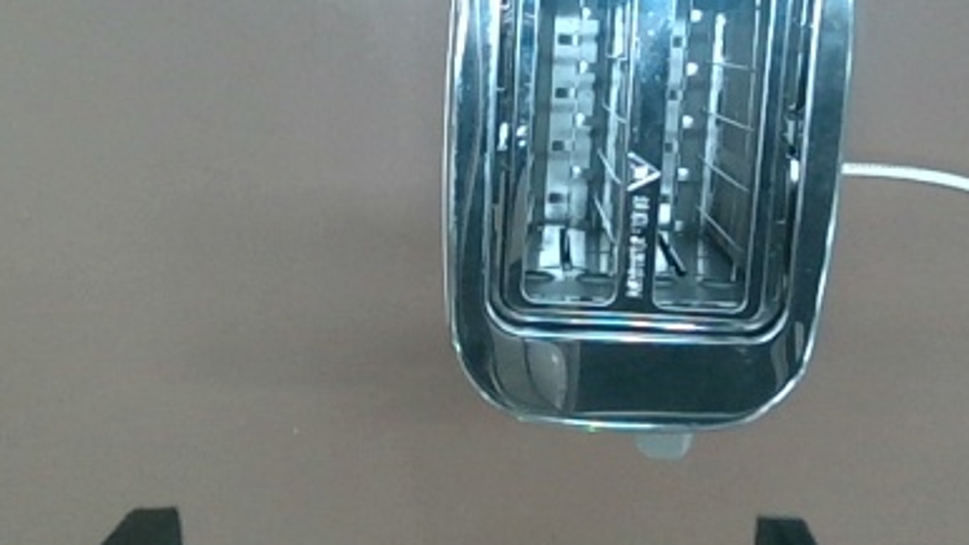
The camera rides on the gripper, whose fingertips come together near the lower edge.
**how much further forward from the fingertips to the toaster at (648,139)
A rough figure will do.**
22 centimetres

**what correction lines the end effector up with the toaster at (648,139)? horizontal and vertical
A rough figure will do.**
Right: 5 centimetres; up: 5 centimetres

